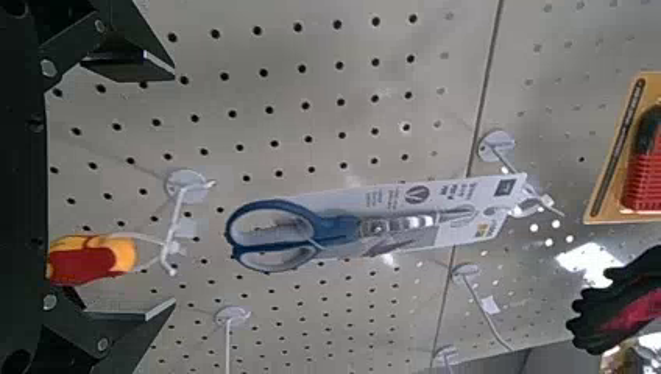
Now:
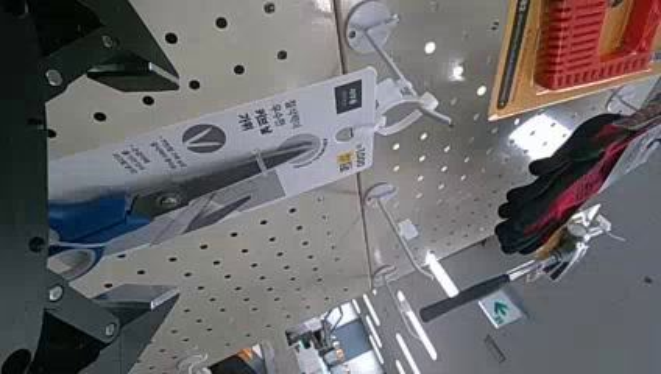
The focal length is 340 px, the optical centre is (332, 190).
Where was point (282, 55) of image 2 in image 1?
[433, 153]
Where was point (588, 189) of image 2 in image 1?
[656, 307]
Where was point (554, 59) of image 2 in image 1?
[637, 189]
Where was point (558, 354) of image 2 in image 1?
out of view
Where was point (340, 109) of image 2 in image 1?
[496, 194]
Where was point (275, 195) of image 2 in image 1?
[428, 243]
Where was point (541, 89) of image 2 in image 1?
[624, 209]
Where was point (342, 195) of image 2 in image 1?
[437, 266]
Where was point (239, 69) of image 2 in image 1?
[405, 157]
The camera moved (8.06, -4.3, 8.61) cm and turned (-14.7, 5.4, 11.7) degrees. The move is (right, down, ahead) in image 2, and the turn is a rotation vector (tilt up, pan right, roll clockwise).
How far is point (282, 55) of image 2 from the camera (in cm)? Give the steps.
Match in image 1: (433, 153)
Lens distortion: small
With the camera's turn undone = (433, 153) rotated by (14.7, -5.4, -11.7) degrees = (386, 45)
Disparity in x = 386 - 282 = 104 px
Pixels from centre = 386 - 332 = 54 px
Depth = (focal length * move right - pixels from centre * move ahead) / disparity = (340 * 8.06 - 54 * 8.61) / 104 = (2740.4 - 464.94) / 104 = 2275.46 / 104 = 21.9 cm
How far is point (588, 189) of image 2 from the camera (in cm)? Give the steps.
Match in image 1: (656, 307)
Lens distortion: small
With the camera's turn undone = (656, 307) rotated by (14.7, -5.4, -11.7) degrees = (599, 154)
Disparity in y = 154 - 189 = -35 px
Pixels from centre = 154 - 190 = -36 px
Depth = (focal length * move down - pixels from centre * move ahead) / disparity = (340 * (-4.3) - (-36) * 8.61) / (-35) = (-1462 - (-309.96)) / (-35) = -1152.04 / (-35) = 32.9 cm
